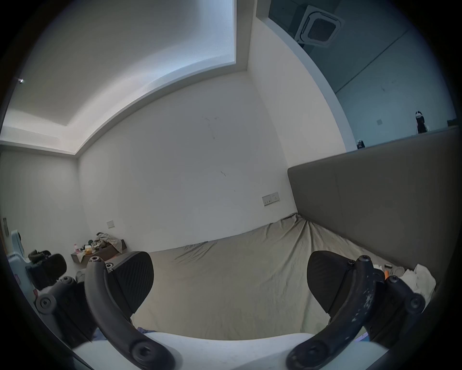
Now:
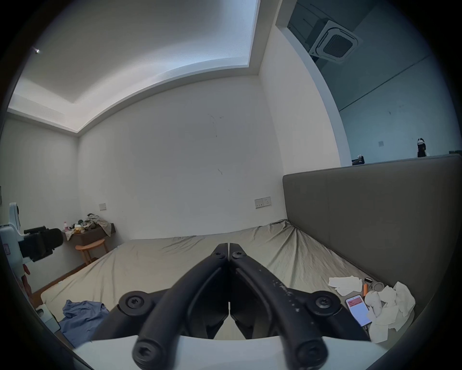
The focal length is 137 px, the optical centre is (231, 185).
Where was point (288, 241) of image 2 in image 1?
[302, 236]
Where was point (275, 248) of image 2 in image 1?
[290, 244]
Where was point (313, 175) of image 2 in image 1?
[319, 165]
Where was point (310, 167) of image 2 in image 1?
[314, 156]
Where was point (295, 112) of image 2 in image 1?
[291, 102]
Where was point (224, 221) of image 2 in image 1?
[234, 222]
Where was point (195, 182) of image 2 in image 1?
[200, 188]
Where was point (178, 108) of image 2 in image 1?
[172, 116]
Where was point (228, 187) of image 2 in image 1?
[233, 188]
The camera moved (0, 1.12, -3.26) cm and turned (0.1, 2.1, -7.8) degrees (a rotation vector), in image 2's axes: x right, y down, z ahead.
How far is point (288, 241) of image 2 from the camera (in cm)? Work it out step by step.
In image 1: (302, 236)
Lens distortion: too large to triangulate
Depth ≈ 94.3 cm
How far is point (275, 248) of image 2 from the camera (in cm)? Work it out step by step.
In image 1: (290, 244)
Lens distortion: too large to triangulate
Depth ≈ 89.1 cm
